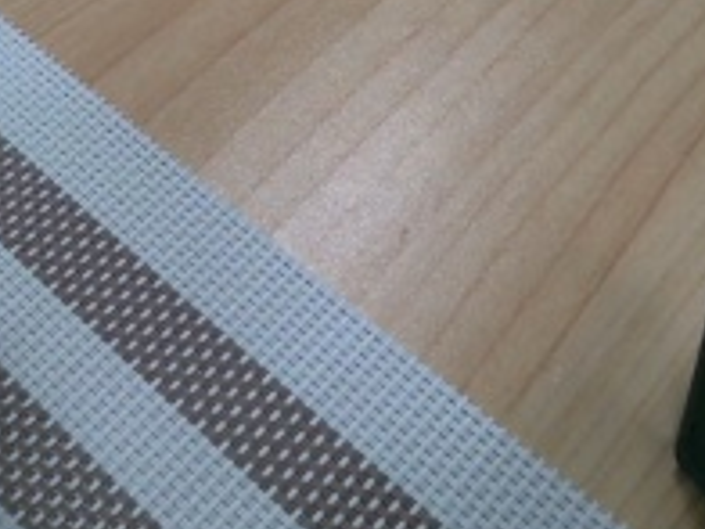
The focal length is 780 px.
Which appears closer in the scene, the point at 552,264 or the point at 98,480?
the point at 98,480

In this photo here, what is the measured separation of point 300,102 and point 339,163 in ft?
0.04

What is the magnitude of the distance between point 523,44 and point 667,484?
2.70 inches

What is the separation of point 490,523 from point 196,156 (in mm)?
63

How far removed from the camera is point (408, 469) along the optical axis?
94mm

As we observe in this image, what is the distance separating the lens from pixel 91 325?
0.10m

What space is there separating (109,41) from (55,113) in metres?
0.02

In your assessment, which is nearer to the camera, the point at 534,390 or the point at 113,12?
the point at 534,390

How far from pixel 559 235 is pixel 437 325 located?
0.074 ft

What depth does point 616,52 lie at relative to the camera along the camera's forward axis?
129 mm

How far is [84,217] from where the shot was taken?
10.4cm

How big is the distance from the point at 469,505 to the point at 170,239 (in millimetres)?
51

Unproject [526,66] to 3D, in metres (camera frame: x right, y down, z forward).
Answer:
(0.026, -0.030, 0.126)

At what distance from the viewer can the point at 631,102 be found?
0.411ft

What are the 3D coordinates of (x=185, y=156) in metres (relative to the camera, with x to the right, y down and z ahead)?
(-0.024, -0.015, 0.111)

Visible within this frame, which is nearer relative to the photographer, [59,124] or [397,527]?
[397,527]

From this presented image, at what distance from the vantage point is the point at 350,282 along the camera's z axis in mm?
105

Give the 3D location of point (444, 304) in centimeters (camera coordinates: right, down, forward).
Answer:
(1.2, 0.5, 10.5)

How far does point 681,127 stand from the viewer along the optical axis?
12.4 cm

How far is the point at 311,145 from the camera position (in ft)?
0.38

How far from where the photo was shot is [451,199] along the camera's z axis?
0.11 m
